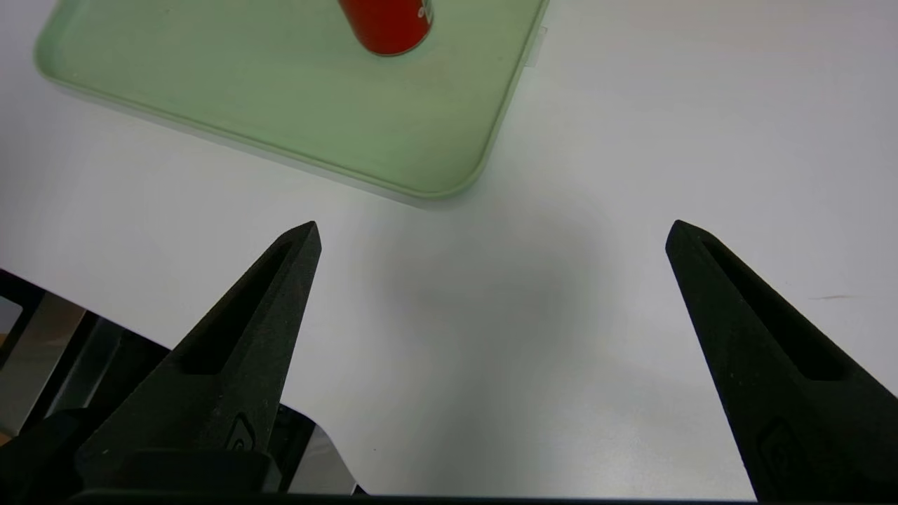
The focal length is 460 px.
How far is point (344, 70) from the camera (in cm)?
31.4
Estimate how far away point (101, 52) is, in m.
0.358
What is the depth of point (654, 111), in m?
0.272
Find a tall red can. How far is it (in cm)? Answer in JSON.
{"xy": [388, 22], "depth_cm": 27.8}
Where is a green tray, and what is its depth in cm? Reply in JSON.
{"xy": [254, 69], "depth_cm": 32.8}
